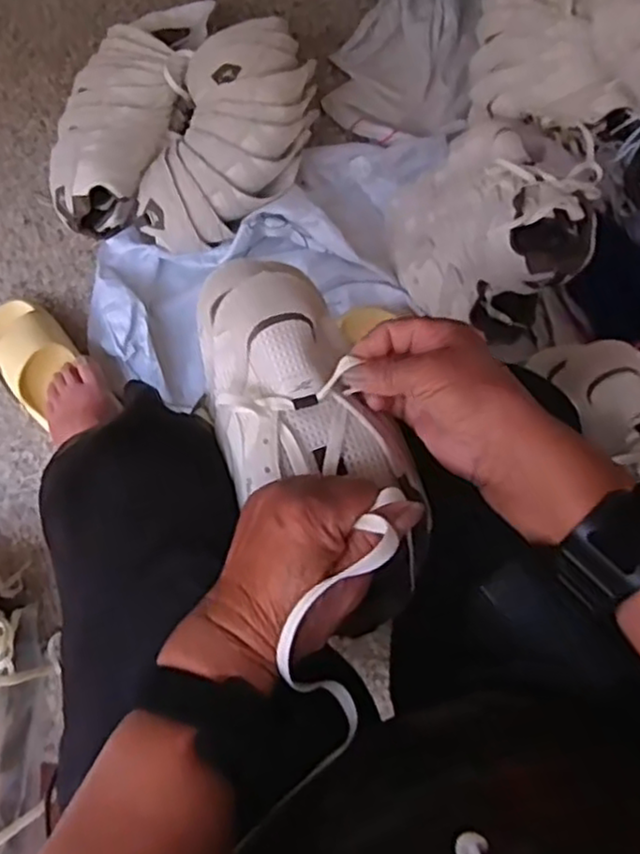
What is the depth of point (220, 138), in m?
0.898
